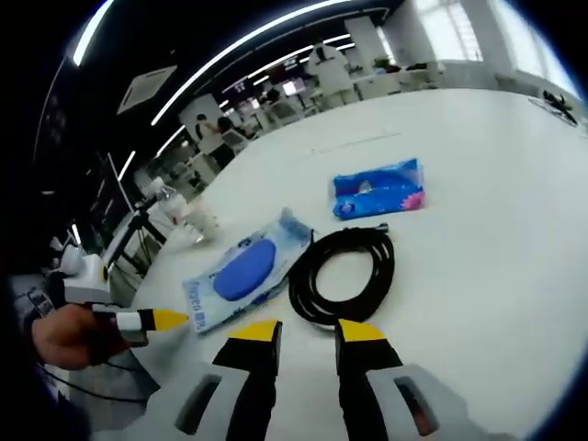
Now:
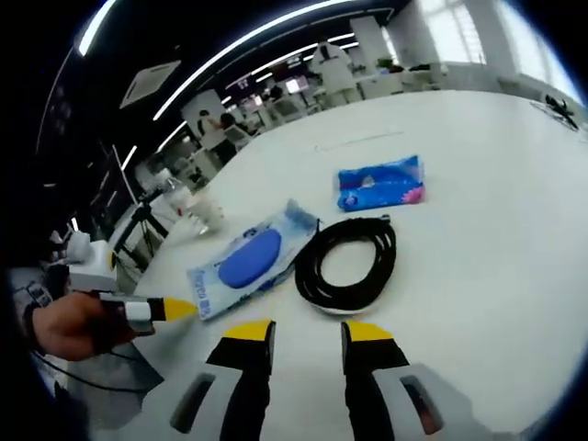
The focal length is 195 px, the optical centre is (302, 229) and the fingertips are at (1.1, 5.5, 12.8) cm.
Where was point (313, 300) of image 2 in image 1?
[308, 316]
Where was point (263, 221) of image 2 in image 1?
[258, 231]
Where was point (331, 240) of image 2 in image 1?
[326, 251]
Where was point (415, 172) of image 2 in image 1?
[414, 176]
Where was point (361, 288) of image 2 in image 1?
[358, 303]
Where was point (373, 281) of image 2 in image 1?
[370, 295]
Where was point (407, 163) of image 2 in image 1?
[406, 167]
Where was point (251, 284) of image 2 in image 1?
[245, 297]
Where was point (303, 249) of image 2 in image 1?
[297, 261]
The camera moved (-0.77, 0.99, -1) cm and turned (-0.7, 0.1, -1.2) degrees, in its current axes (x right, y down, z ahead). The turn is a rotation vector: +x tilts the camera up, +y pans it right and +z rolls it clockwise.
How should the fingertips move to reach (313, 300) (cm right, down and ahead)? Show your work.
In image 1: (308, 316)
Lens distortion: too large to triangulate
Depth by eye: about 17.9 cm
Right of the camera: about 1.1 cm
Down from the camera: about 6.9 cm
Offset = (right, down, depth) - fingertips = (1.1, 6.9, 17.9) - (1.1, 5.5, 12.8) = (0.0, 1.4, 5.1) cm
Between the fingers? no
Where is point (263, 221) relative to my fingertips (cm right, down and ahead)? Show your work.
In image 1: (258, 231)
Lens distortion: small
Without the rotation = (258, 231) rotated by (0.7, -0.1, 1.2) degrees = (258, 228)
Parallax in y = 228 - 221 = 7 px, too small to triangulate
Depth by eye: about 32.0 cm
Right of the camera = (x - centre x) * depth / focal length = (263 - 302) * 32.0 / 195 = -6.4 cm
Down from the camera = (y - centre y) * depth / focal length = (221 - 229) * 32.0 / 195 = -1.3 cm
Offset = (right, down, depth) - fingertips = (-6.4, -1.3, 32.0) - (1.1, 5.5, 12.8) = (-7.5, -6.8, 19.2) cm
Between the fingers? no
